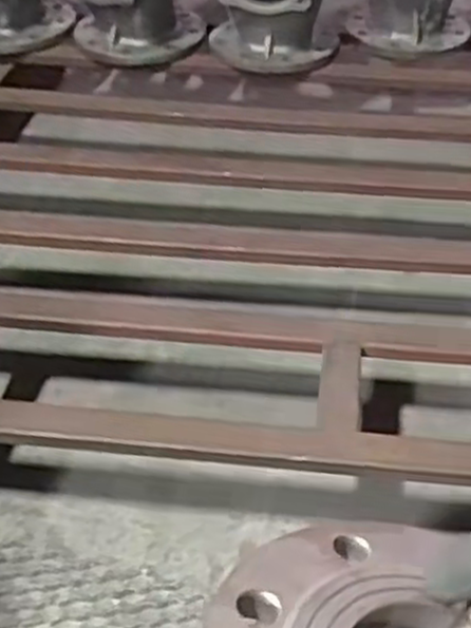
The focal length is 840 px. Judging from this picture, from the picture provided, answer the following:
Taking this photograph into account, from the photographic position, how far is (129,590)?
799mm

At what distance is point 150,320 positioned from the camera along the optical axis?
0.924 meters

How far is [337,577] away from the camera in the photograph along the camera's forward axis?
0.378 m

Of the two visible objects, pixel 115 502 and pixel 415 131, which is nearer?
pixel 115 502

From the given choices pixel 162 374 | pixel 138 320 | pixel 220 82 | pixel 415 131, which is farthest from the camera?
pixel 220 82

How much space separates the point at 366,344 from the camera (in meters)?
0.882

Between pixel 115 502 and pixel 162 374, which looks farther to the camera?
pixel 162 374

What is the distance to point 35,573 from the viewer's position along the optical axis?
821 mm

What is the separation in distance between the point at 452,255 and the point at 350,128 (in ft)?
1.150

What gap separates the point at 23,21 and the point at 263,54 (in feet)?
1.374

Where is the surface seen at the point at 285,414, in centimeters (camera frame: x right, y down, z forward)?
(5.9, 11.8, 97.6)

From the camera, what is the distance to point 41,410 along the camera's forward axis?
808mm

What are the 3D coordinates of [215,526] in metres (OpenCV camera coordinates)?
(-0.019, 0.219, 0.859)

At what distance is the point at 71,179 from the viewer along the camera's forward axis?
4.225 ft

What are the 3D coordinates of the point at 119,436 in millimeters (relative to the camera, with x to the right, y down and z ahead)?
(-106, 115, 790)

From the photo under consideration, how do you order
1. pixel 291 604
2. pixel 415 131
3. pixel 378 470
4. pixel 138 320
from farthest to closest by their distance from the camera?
1. pixel 415 131
2. pixel 138 320
3. pixel 378 470
4. pixel 291 604

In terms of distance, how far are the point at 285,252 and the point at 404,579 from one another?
26.90 inches

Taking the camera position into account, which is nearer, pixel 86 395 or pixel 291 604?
pixel 291 604

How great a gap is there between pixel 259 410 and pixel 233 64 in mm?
672

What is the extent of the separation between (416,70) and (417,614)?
3.915 ft

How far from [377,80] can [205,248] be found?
56.8 cm

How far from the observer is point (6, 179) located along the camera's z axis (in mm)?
1307

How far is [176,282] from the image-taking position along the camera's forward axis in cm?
115.3
